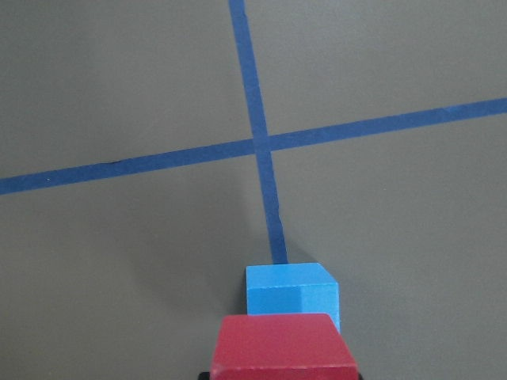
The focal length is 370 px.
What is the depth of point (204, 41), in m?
0.23
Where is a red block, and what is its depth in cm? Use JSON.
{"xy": [279, 346], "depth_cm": 13.8}
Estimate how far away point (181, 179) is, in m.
0.23
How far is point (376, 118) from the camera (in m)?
0.24
